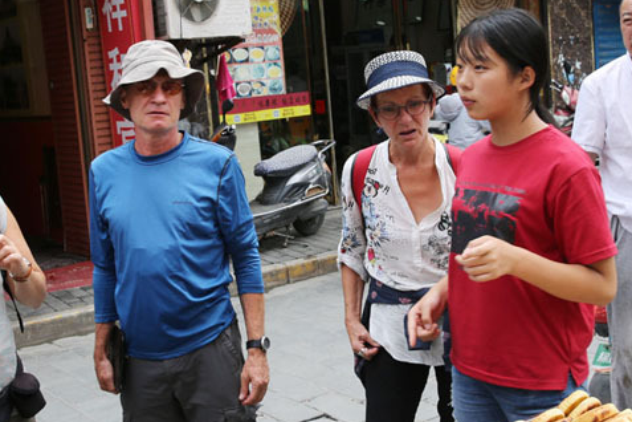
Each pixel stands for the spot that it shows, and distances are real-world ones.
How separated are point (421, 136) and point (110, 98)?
3.75 feet

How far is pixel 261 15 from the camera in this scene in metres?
9.77

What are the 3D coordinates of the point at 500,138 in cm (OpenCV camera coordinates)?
(54, -21, 250)

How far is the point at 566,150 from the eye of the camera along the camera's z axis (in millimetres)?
2373

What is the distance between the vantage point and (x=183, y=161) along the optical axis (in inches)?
113

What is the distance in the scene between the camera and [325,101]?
1065cm

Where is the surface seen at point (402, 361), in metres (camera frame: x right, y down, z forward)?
(0.30, 0.52, 2.94)

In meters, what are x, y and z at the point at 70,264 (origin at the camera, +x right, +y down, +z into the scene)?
(-2.47, 0.54, 8.39)

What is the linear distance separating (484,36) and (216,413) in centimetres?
152

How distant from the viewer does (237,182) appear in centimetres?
297

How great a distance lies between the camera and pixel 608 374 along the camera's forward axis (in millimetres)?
4053

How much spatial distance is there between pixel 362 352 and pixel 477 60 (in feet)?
3.75

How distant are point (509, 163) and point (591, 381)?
6.58 ft

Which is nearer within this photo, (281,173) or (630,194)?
(630,194)

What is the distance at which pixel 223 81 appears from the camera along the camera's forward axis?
8.87m

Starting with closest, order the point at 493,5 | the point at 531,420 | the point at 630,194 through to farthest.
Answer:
1. the point at 531,420
2. the point at 630,194
3. the point at 493,5

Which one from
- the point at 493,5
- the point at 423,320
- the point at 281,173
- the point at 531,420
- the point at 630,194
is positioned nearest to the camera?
the point at 531,420

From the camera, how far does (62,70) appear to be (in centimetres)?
850

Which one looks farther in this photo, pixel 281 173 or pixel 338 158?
pixel 338 158

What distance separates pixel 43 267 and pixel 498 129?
666cm

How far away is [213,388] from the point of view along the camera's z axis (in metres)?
2.87

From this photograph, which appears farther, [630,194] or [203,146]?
[630,194]

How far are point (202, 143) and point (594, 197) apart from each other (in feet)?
4.41
